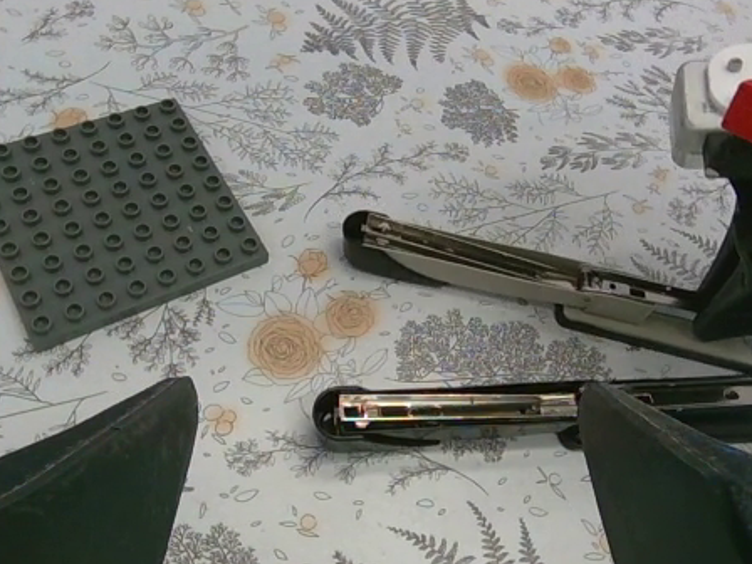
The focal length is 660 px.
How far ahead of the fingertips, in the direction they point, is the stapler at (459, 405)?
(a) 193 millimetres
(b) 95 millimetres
b
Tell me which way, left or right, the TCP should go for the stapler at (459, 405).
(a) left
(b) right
b
